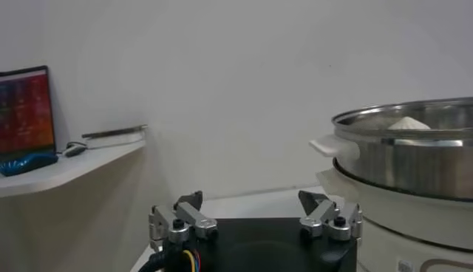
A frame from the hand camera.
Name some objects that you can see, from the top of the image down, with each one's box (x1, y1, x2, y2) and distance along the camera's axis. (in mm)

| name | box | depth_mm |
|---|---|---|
| metal steamer pot | [310, 98, 473, 202] | 246 |
| white wall shelf | [0, 140, 145, 197] | 443 |
| blue computer mouse | [0, 153, 58, 177] | 478 |

